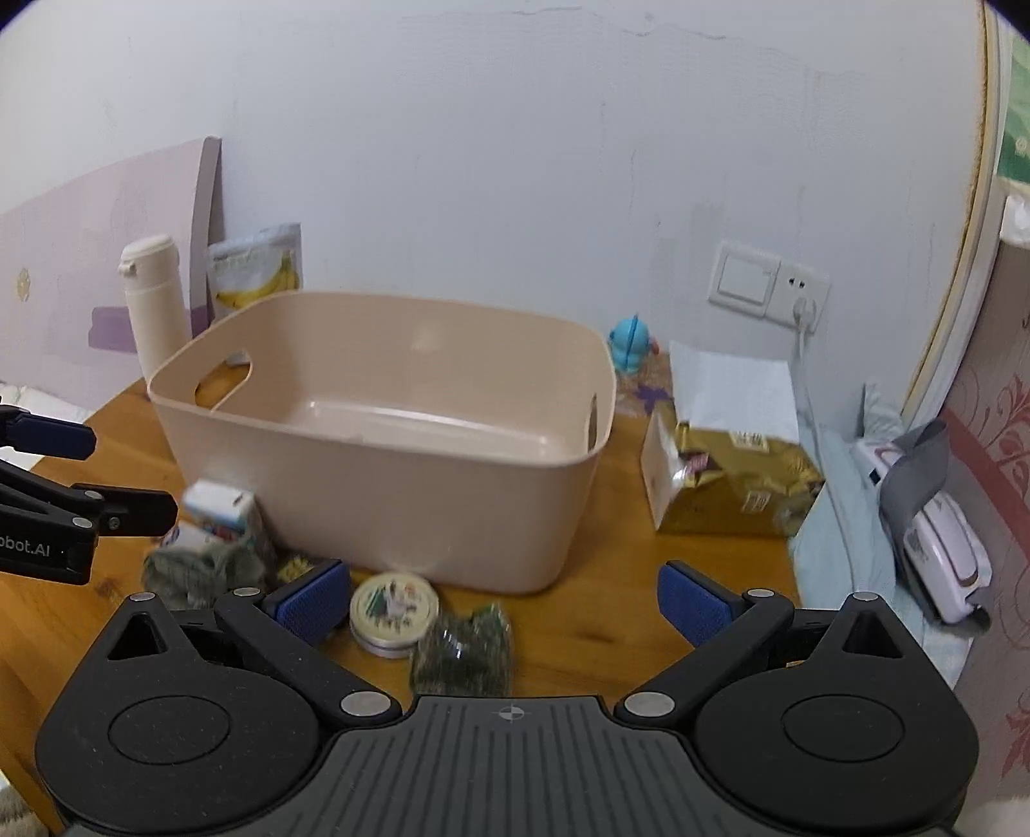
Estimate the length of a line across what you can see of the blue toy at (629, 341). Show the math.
Real size ≈ 6.5 cm
Edge pixels: (623, 319), (638, 370)
Size in pixels = sqrt((638 - 623)^2 + (370 - 319)^2) = 53 px
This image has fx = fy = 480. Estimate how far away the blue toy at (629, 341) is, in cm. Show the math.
Distance from the camera = focal length * real size / size in pixels = 480 * 6.5 / 53 = 58.9 cm
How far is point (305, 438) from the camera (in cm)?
21.7
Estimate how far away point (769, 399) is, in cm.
37.4
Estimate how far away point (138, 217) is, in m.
0.586
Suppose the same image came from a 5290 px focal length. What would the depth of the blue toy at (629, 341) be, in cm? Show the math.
Distance from the camera = focal length * real size / size in pixels = 5290 * 6.5 / 53 = 648.8 cm
